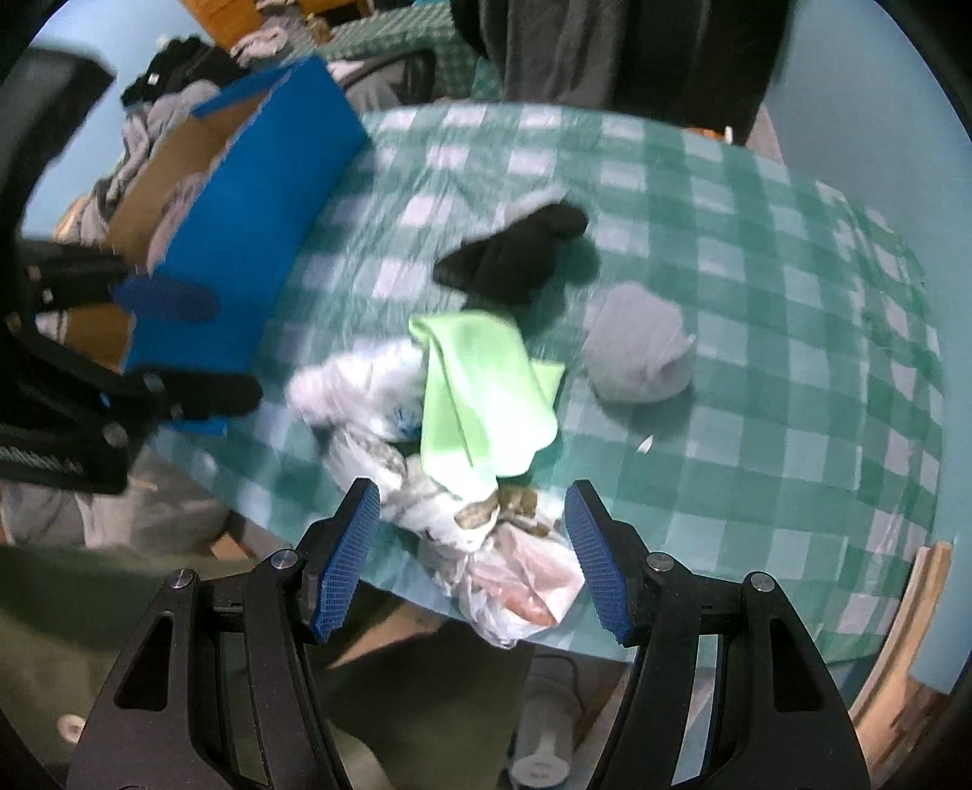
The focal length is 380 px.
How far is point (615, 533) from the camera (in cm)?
8.7
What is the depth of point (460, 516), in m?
0.163
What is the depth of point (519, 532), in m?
0.169
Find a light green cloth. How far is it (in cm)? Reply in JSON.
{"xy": [487, 415], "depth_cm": 17.5}
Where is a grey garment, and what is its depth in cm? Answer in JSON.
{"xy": [639, 355], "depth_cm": 15.9}
